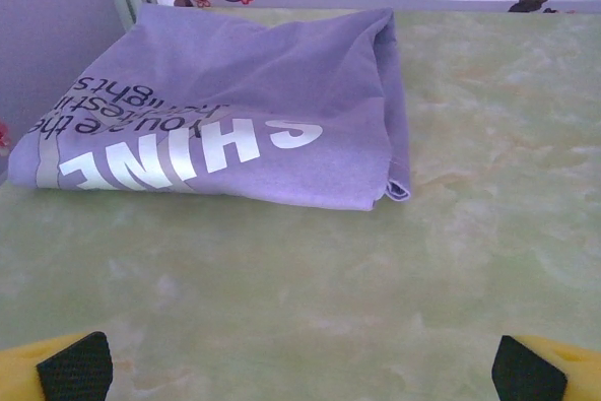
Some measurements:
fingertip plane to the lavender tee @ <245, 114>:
15 centimeters.
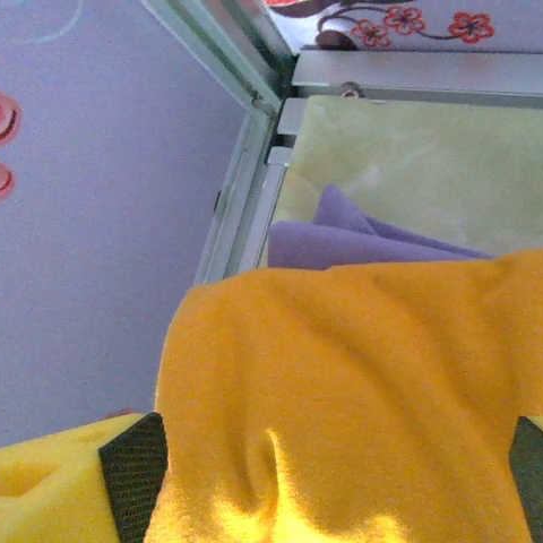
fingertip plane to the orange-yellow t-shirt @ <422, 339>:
4 centimeters.
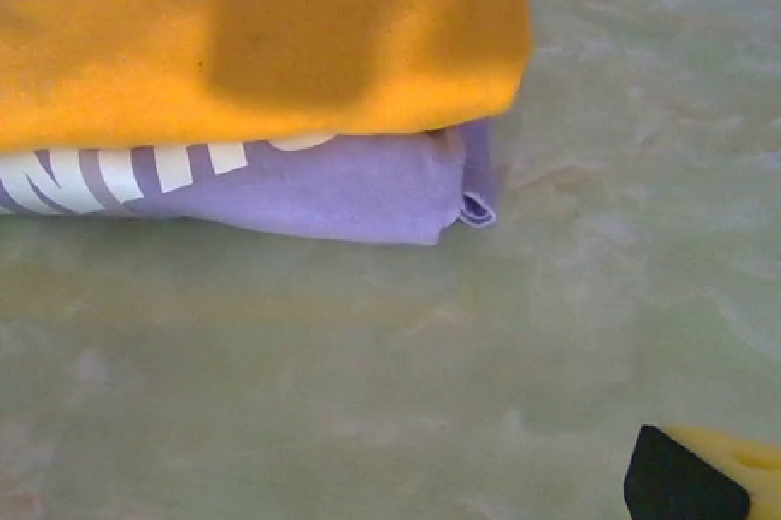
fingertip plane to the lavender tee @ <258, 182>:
10 centimeters.
